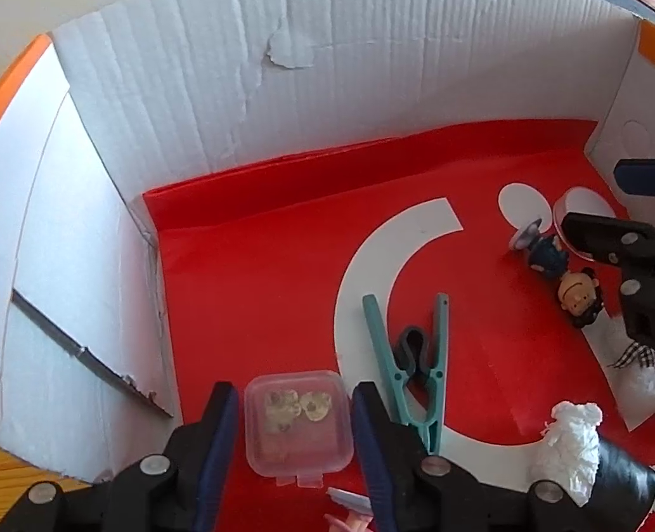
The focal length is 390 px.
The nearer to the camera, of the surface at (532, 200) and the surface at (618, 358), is the surface at (618, 358).
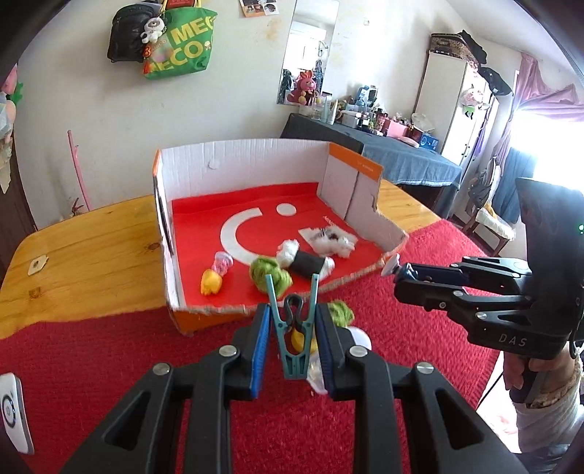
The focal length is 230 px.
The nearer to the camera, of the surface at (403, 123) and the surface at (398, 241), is the surface at (398, 241).
